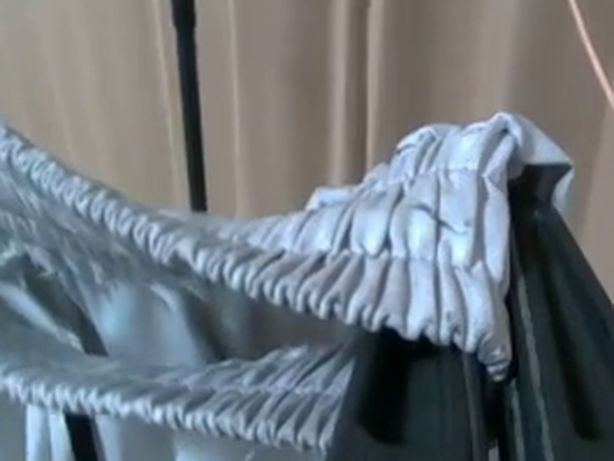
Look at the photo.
Along the camera's viewing axis, point column 63, row 47 is 126.8 cm out.
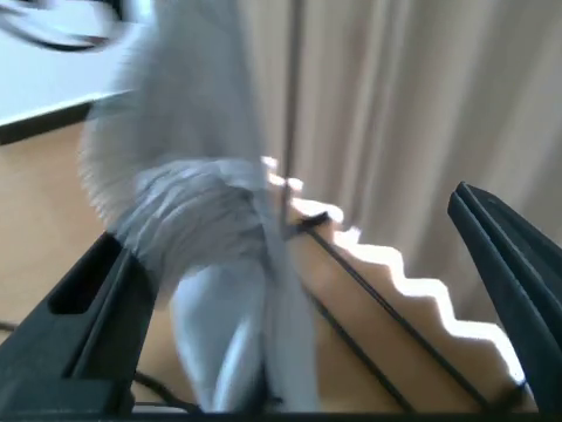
Along the camera's viewing axis, point column 13, row 212 is 134.6 cm out.
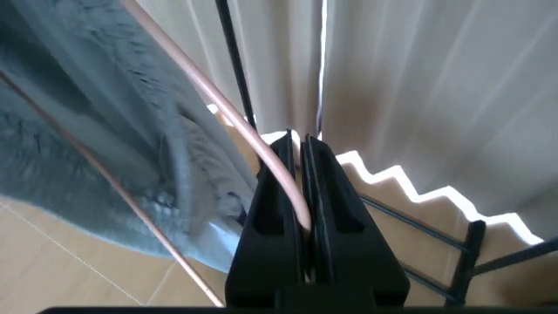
Along the camera's viewing axis, point column 401, row 199 is 99.3 cm out.
